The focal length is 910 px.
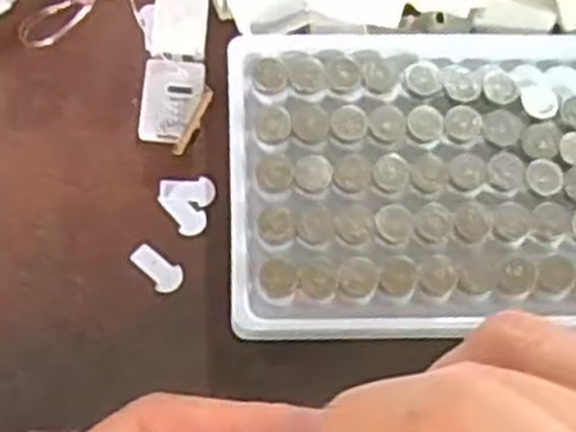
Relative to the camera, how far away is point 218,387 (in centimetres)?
27.2

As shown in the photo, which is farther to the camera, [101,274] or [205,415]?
[101,274]

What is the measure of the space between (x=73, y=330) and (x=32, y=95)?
0.082m

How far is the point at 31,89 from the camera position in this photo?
11.75 inches

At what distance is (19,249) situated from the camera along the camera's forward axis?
0.279 meters

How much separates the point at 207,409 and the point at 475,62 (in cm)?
15.5

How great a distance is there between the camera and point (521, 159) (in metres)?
0.280

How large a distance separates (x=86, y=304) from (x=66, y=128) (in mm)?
60

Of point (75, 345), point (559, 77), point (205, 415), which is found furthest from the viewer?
point (559, 77)

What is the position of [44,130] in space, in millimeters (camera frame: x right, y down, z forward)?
(-80, -28, 295)

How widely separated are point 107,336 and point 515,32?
16.6 centimetres

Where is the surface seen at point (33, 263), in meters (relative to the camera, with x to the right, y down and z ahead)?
(-0.079, 0.015, 0.278)

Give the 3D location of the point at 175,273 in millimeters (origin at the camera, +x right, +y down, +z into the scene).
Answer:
(-35, 18, 280)

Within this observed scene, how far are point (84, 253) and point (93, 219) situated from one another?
0.011 meters

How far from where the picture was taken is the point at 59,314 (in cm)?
27.3

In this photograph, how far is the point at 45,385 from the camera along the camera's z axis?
0.268 m

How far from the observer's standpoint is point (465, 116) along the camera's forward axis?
285mm

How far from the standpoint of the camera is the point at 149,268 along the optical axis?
0.917 ft

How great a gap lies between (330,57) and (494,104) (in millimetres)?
53

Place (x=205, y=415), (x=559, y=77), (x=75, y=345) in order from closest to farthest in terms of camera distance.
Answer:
(x=205, y=415), (x=75, y=345), (x=559, y=77)

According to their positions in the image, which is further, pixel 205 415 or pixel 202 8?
pixel 202 8

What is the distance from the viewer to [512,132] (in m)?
0.284

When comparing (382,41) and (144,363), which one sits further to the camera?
(382,41)
